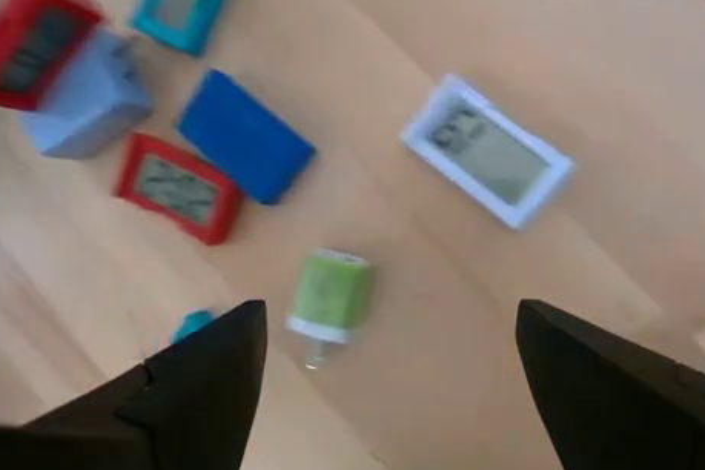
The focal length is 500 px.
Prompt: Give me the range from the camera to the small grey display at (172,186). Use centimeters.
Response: About 24.8 centimeters.

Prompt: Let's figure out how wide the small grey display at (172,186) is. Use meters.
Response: About 0.021 meters.

